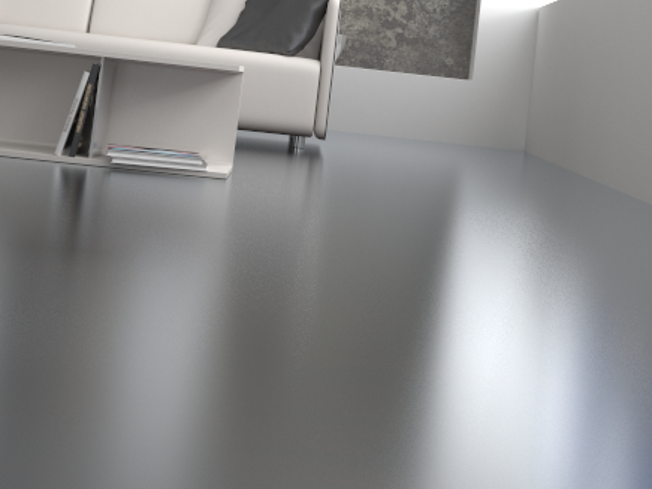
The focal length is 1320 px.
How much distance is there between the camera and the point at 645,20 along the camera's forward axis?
4787 mm

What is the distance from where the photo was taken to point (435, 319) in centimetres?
183

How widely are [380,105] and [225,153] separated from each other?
157 inches

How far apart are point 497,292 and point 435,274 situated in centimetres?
16

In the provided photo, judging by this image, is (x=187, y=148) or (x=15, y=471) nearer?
(x=15, y=471)

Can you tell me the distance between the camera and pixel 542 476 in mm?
1139

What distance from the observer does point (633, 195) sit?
15.7 ft

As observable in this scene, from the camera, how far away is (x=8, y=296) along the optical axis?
1.69 meters

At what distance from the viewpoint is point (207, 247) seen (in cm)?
231

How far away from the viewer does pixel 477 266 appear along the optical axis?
241 cm

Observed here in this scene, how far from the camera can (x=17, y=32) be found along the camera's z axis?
544 cm

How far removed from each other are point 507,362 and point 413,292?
468mm

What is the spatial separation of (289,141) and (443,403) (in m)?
4.78

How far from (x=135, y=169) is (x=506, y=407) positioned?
2.47m

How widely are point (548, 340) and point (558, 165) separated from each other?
16.0 feet

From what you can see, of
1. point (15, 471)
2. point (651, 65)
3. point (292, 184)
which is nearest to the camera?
point (15, 471)

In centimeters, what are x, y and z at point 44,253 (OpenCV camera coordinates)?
(-42, 1, 206)

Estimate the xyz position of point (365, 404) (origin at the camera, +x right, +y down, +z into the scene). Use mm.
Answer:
(40, 152, 1324)

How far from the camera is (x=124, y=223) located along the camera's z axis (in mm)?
2511

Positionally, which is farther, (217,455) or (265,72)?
(265,72)

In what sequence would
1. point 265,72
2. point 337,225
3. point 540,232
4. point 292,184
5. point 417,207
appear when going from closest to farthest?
point 337,225, point 540,232, point 417,207, point 292,184, point 265,72

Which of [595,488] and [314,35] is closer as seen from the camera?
[595,488]

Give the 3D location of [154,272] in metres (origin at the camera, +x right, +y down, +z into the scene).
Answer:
(-0.25, 0.04, 1.98)
